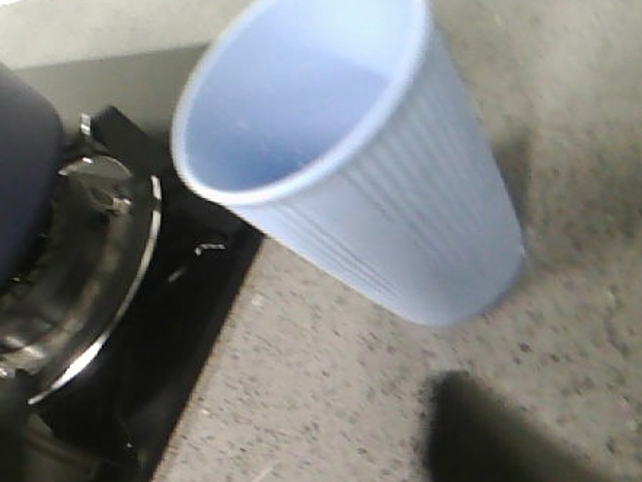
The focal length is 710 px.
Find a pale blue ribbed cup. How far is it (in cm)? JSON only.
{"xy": [326, 124], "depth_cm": 23.5}
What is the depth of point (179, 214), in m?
0.373
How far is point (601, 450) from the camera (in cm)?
20.2
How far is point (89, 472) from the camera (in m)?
0.318
